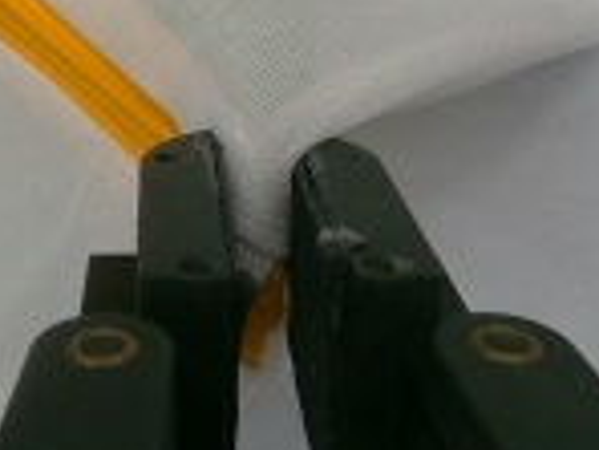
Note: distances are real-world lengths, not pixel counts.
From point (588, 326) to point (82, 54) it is 8.9 centimetres.
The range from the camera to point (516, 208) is 14.2 centimetres.
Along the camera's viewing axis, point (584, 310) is 13.7 centimetres out.
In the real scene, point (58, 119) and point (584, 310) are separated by 9.1 centimetres, point to point.
